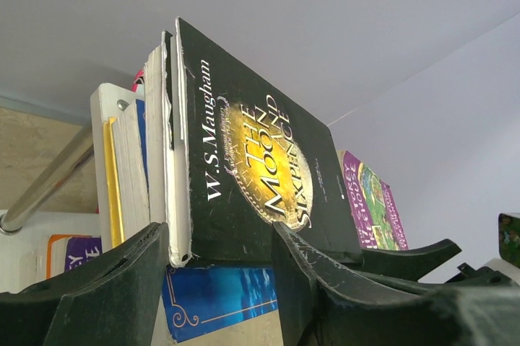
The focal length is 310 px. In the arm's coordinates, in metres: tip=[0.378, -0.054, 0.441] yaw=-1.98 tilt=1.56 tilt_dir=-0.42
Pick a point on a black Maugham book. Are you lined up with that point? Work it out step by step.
Black Maugham book: at (265, 178)
Spot straight below the gripper: (213, 231)
Error right in the picture ≈ 0.036 m
Error up in the picture ≈ 0.053 m
Picture right, in the arm's axes = (cos(yaw), sin(yaw)) = (cos(-1.98), sin(-1.98)) = (-0.398, -0.917)
Picture up, in the arm's axes = (-sin(yaw), cos(yaw)) = (0.917, -0.398)
Move = error right × picture right + error up × picture up = 0.036 × (-0.398, -0.917) + 0.053 × (0.917, -0.398) = (0.034, -0.054) m
New position = tip + move = (0.378, -0.054) + (0.034, -0.054) = (0.412, -0.108) m
Length of the move = √(0.034² + (-0.054)²) = 0.064 m
Lined up (within 0.02 m)? 0.064 ≥ 0.02, so no
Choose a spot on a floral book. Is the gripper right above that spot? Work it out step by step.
Floral book: at (380, 231)
Spot straight below the gripper: (213, 231)
Error right in the picture ≈ 0.289 m
Error up in the picture ≈ 0.128 m
Picture right, in the arm's axes = (cos(yaw), sin(yaw)) = (cos(-1.98), sin(-1.98)) = (-0.398, -0.917)
Picture up, in the arm's axes = (-sin(yaw), cos(yaw)) = (0.917, -0.398)
Move = error right × picture right + error up × picture up = 0.289 × (-0.398, -0.917) + 0.128 × (0.917, -0.398) = (0.002, -0.316) m
New position = tip + move = (0.378, -0.054) + (0.002, -0.316) = (0.380, -0.370) m
Length of the move = √(0.002² + (-0.316)²) = 0.316 m
Lined up (within 0.02 m)? 0.316 ≥ 0.02, so no
